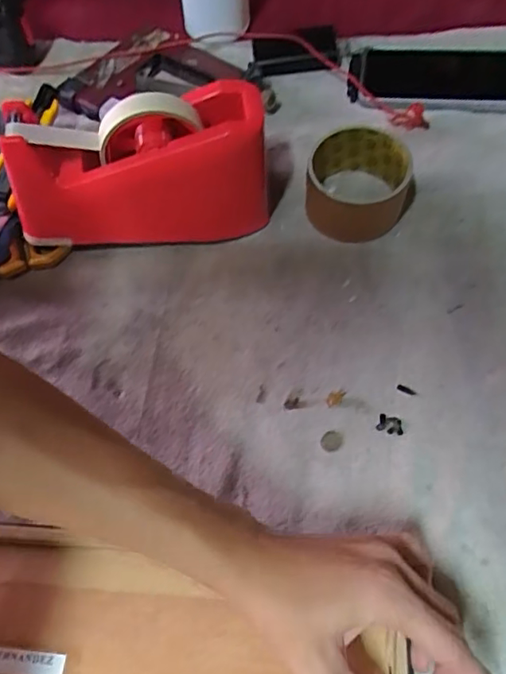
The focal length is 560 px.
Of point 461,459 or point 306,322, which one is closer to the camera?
point 461,459

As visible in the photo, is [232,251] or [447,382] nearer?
[447,382]

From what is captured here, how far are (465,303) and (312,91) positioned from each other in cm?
27.9

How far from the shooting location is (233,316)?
0.45 m

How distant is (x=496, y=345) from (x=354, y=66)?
0.32 meters

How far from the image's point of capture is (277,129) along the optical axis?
0.55 metres

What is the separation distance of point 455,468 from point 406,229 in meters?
0.21

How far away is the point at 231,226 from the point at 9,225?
189 mm

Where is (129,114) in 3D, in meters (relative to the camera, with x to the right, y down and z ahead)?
(-0.089, -0.158, 0.412)

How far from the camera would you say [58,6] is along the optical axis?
2.107 ft

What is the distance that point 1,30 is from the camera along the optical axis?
1.835 feet

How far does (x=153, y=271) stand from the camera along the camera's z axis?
0.48 metres

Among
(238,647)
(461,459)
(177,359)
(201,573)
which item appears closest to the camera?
(201,573)

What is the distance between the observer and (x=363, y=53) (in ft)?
1.90

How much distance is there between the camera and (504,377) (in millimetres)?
410

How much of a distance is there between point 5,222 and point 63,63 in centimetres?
21.8

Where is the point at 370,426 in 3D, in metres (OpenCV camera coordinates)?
(0.085, 0.065, 0.400)

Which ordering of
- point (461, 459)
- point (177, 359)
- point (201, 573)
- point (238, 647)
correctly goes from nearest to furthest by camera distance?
point (201, 573)
point (238, 647)
point (461, 459)
point (177, 359)

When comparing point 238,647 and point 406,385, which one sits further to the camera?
point 406,385

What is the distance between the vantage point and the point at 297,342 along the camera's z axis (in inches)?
17.33

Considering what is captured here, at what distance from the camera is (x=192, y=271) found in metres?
0.48

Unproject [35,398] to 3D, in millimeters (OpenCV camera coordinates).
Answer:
(-111, 32, 282)

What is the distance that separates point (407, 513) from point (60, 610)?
0.23 meters
